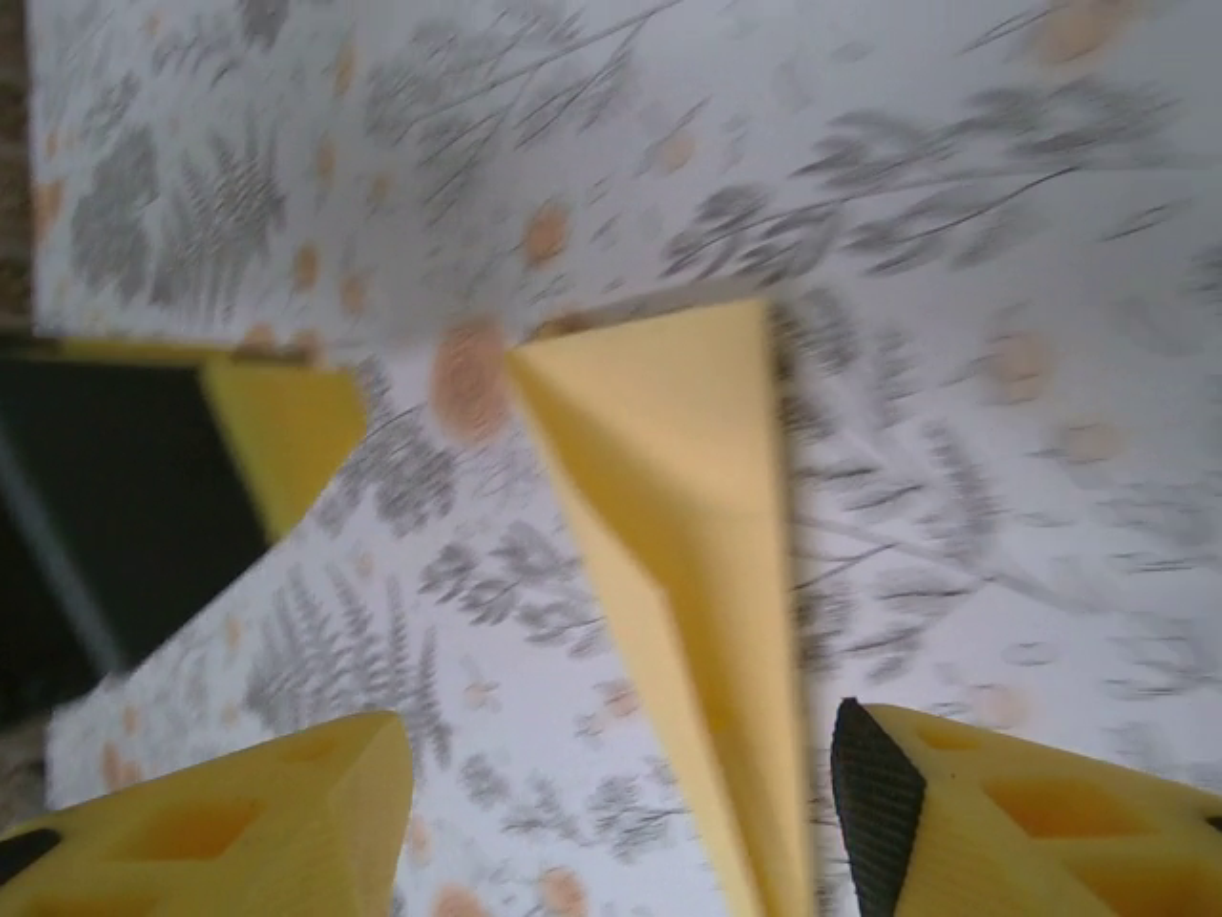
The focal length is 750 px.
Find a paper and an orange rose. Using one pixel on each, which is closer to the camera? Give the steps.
Paper: at (652, 415), depth ≈ 18.9 cm
Orange rose: at (468, 396), depth ≈ 24.6 cm
Compare the depths: 18.9 < 24.6
Answer: paper
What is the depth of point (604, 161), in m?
0.207
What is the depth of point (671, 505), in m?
0.187
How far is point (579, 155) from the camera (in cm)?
21.2
